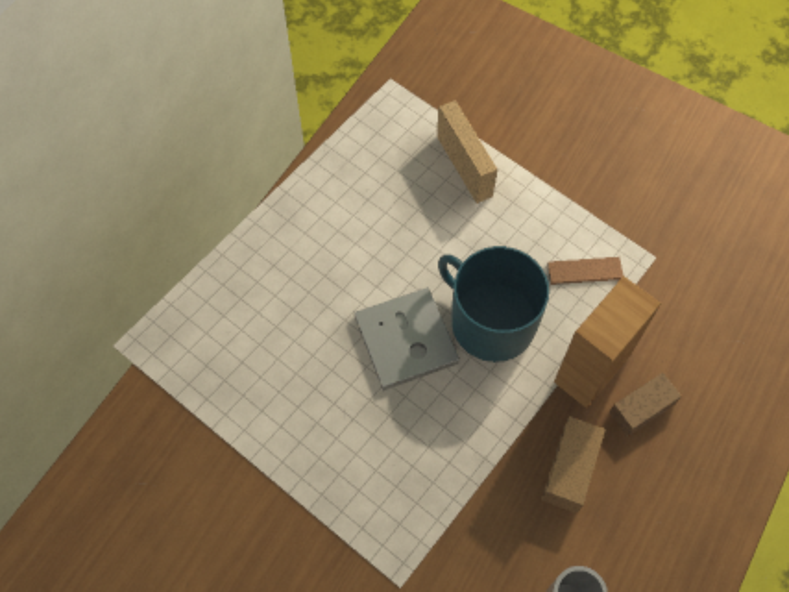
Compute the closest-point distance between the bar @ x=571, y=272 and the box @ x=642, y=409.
11.9 centimeters.
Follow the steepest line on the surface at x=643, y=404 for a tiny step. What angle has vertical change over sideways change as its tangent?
1°.
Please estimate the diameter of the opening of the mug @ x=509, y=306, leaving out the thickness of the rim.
9.0 centimeters.
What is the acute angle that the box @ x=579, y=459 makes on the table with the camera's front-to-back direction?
21°.
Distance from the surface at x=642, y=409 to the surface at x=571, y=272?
17.1 centimeters.
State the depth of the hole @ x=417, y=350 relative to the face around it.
0.9 centimeters.
